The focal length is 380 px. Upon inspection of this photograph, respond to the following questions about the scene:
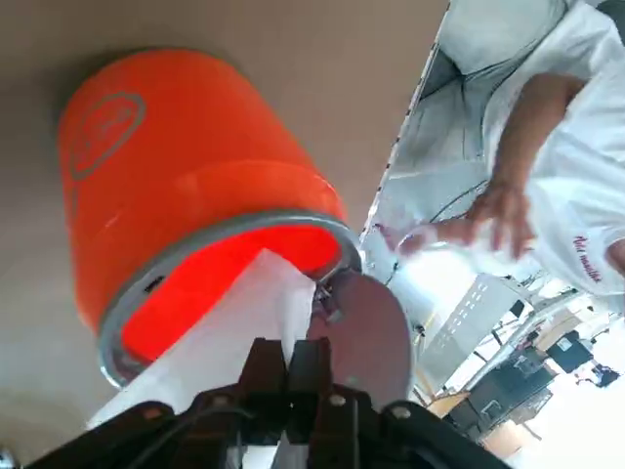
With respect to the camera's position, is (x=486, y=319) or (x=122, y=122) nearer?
(x=122, y=122)

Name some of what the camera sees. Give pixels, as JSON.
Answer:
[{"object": "tissue", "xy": [234, 322]}]

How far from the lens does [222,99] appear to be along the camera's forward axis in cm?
24.2

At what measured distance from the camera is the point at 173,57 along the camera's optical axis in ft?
0.908

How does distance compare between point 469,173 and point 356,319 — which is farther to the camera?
point 469,173

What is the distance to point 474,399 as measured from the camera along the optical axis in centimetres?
235.4

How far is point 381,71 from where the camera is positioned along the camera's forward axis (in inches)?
15.94

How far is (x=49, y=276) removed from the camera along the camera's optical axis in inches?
15.06

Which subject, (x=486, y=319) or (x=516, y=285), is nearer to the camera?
(x=516, y=285)

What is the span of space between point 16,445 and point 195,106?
0.580 meters

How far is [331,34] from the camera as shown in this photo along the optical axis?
0.351m

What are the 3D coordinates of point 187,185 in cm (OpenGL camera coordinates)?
(-6.3, 2.6, -18.5)

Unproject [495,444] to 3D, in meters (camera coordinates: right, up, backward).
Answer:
(1.814, -2.071, -3.770)

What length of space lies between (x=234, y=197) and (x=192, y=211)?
21 millimetres

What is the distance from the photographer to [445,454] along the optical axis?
3.28 inches

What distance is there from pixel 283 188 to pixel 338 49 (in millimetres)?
232

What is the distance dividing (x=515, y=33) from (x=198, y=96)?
0.639 m

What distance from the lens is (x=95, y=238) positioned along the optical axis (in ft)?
0.618
